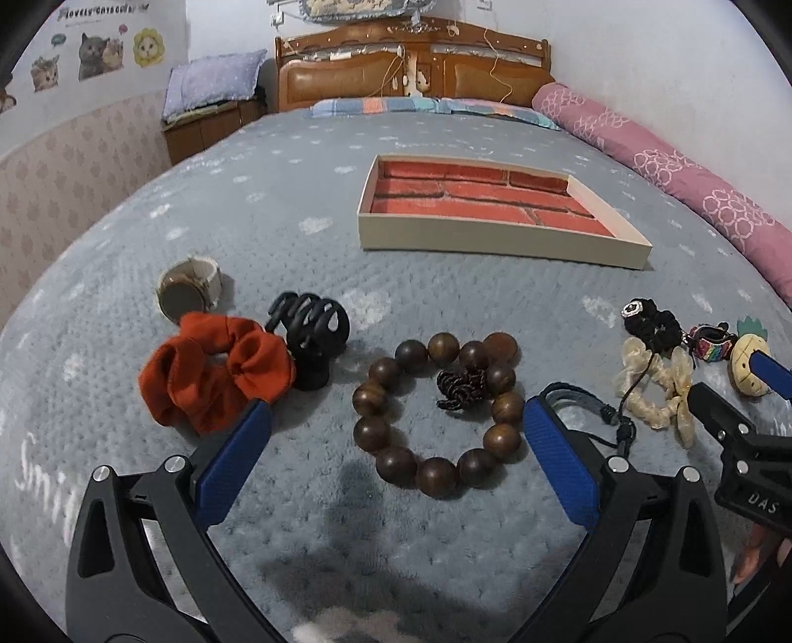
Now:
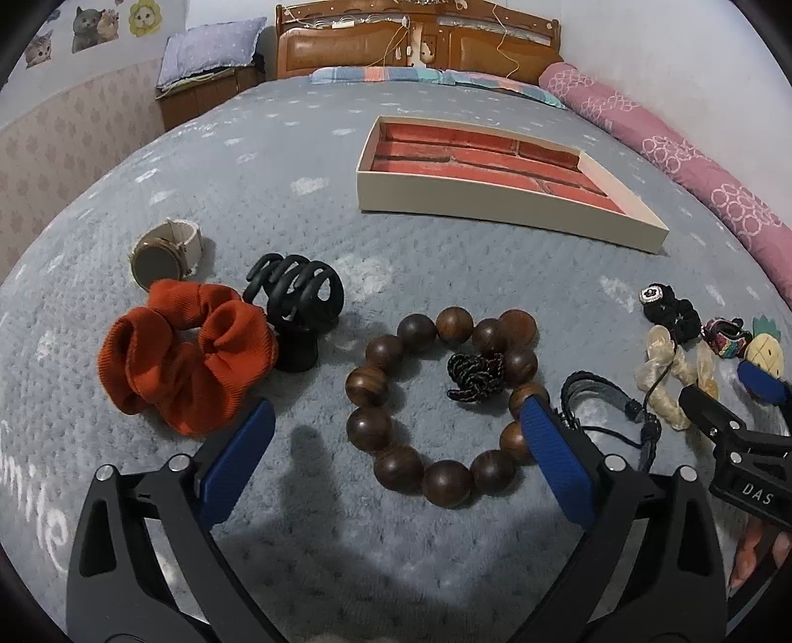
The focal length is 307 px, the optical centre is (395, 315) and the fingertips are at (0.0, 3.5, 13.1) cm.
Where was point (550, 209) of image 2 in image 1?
[536, 238]
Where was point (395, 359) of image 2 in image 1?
[393, 377]
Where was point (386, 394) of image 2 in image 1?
[386, 405]
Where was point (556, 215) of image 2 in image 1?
[542, 243]
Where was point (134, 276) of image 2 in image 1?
[161, 308]
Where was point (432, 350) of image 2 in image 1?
[425, 370]
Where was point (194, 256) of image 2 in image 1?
[215, 291]
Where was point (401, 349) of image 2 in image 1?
[398, 369]
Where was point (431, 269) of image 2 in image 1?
[425, 299]
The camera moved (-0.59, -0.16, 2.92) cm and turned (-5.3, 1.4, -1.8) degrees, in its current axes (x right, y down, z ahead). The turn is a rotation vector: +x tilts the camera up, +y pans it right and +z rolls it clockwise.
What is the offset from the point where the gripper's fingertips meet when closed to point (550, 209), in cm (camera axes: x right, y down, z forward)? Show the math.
Match in image 1: (536, 238)
Lens distortion: too large to triangulate
Depth by eye ≈ 22.8 cm
Right of the camera ≈ 13.3 cm
Down from the camera ≈ -9.1 cm
From the fingertips = (right, down, depth) - fingertips = (13.3, -9.1, 22.8) - (0.0, 3.5, 13.1) = (13.3, -12.6, 9.7) cm
If I closed now, would that point be between the fingertips? no
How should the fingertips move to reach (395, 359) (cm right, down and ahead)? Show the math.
Match in image 1: (393, 377)
Lens distortion: small
With the camera's turn undone = (393, 377) rotated by (5.3, -1.4, 1.8) degrees = (384, 348)
Disparity in x = 384 - 395 = -11 px
Pixels from centre = 384 - 395 = -11 px
Depth = (focal length * move right - pixels from centre * move ahead) / disparity = (307 * (-0.59) - (-11) * 2.92) / (-11) = (-181.13 - (-32.12)) / (-11) = -149.01 / (-11) = 13.5 cm
Right of the camera = (x - centre x) * depth / focal length = (395 - 395) * 13.5 / 307 = 0.0 cm
Down from the camera = (y - centre y) * depth / focal length = (359 - 315) * 13.5 / 307 = 1.9 cm
From the fingertips = (right, down, depth) - fingertips = (0.0, 1.9, 13.5) - (0.0, 3.5, 13.1) = (0.0, -1.6, 0.4) cm
If I closed now, would that point be between the fingertips? maybe
